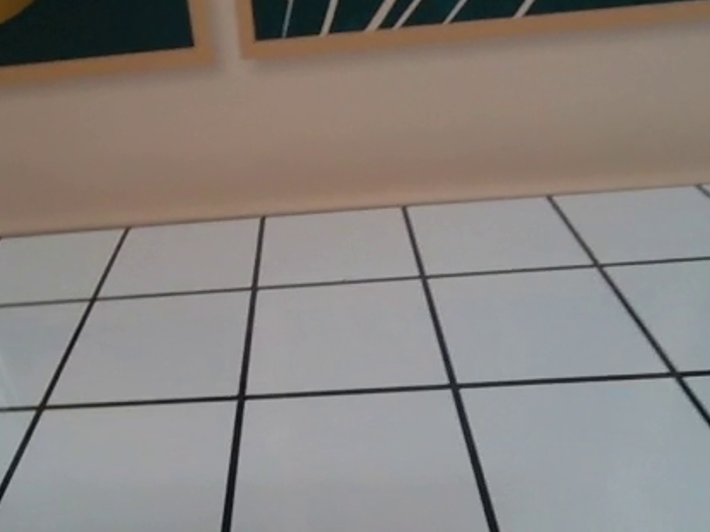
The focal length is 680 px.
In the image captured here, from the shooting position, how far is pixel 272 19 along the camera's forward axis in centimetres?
46.6

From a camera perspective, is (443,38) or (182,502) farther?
(443,38)

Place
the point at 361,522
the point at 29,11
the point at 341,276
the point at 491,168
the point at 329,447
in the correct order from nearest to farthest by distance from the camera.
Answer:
the point at 361,522
the point at 329,447
the point at 341,276
the point at 29,11
the point at 491,168

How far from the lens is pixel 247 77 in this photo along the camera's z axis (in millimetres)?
481

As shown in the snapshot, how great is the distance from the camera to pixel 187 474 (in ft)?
0.890

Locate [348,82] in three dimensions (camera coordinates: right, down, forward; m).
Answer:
(-0.006, -0.127, 0.488)

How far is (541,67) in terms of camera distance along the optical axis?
492 mm

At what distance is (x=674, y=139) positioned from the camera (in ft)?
1.713

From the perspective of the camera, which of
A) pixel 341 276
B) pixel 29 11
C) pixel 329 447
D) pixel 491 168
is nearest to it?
pixel 329 447

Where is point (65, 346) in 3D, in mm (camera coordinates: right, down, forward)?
(-159, 44, 356)

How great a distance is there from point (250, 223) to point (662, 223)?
0.268 m

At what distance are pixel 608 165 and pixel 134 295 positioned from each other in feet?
1.163

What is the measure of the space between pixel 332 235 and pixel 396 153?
0.095 metres

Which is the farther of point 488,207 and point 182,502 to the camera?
point 488,207

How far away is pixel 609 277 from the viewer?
15.62 inches

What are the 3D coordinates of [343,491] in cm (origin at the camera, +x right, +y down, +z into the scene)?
(-0.5, 8.9, 26.3)

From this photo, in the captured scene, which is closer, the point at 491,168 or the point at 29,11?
the point at 29,11

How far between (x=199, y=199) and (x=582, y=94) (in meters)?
0.286

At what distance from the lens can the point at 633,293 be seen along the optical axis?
381mm

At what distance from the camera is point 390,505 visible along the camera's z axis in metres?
0.256

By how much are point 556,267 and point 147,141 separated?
0.299 metres

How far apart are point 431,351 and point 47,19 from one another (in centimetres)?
34.5

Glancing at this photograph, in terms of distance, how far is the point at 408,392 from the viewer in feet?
1.033
